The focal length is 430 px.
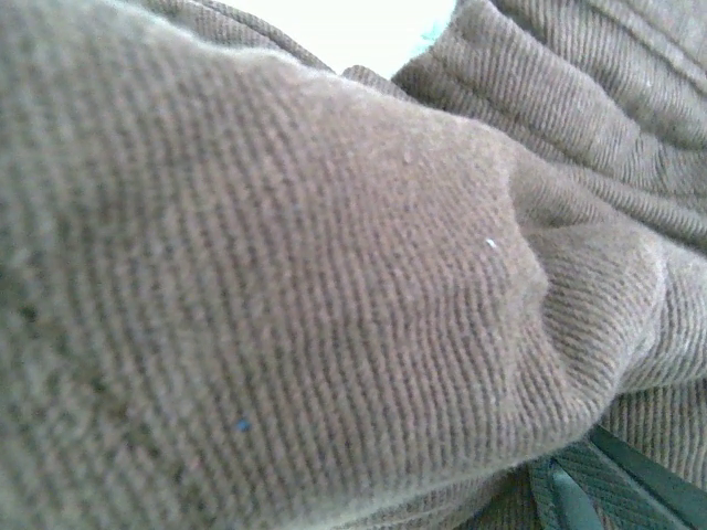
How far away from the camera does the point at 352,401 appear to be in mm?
58

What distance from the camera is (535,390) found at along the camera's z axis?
0.065 metres

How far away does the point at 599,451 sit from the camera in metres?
0.067

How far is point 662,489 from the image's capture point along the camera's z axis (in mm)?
56

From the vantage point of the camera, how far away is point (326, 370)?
5.7 cm

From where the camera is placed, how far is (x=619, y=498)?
2.42 inches

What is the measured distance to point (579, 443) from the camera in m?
0.071
